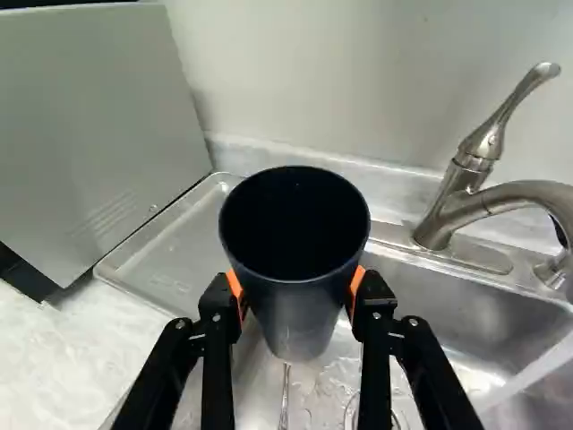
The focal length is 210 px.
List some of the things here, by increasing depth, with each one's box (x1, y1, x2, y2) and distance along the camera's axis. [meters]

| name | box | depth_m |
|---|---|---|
| metal faucet | [412, 63, 573, 288] | 0.280 |
| metal tray | [94, 173, 243, 320] | 0.355 |

